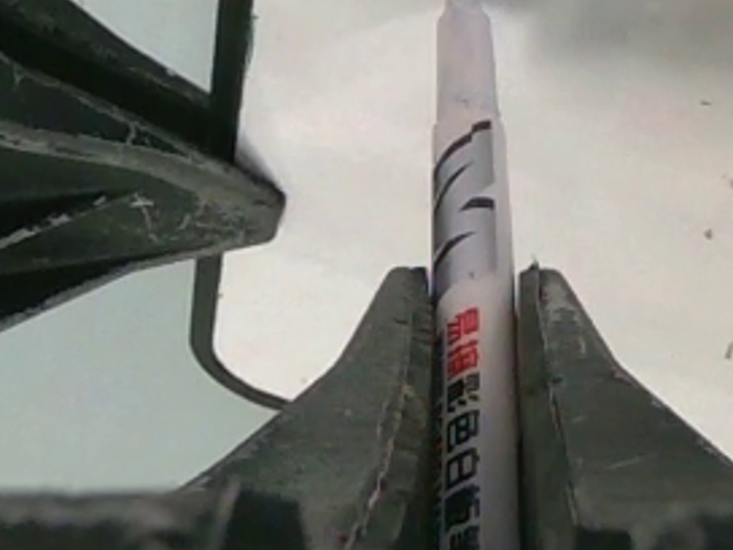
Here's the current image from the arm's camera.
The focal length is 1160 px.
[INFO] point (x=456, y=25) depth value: 17.1 centimeters
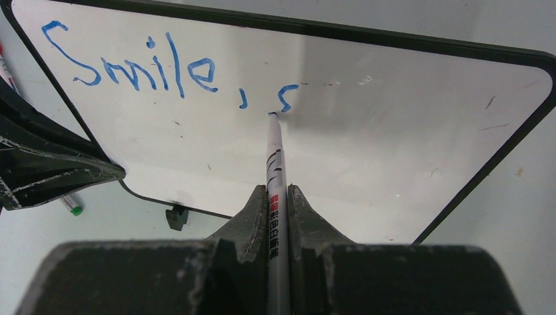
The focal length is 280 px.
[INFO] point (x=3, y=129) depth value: 19.6 centimeters
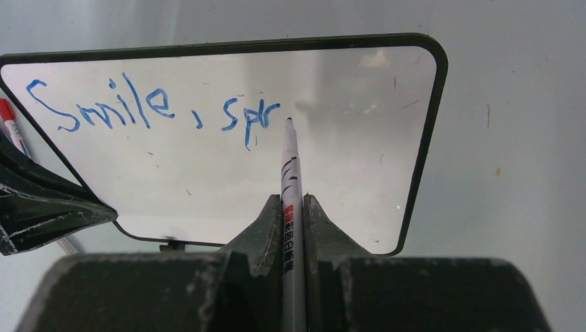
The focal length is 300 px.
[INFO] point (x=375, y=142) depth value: 19.7 centimeters
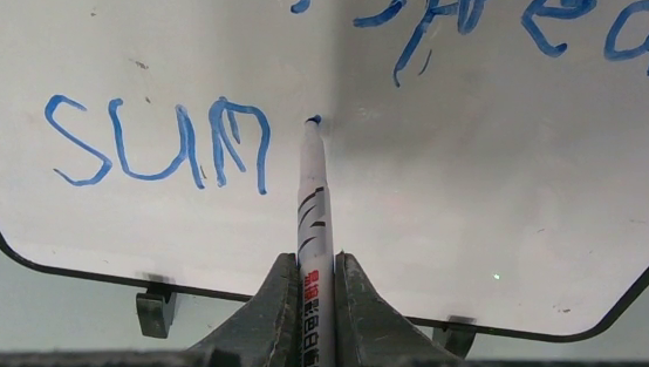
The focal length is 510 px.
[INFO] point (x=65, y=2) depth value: 15.5 centimeters
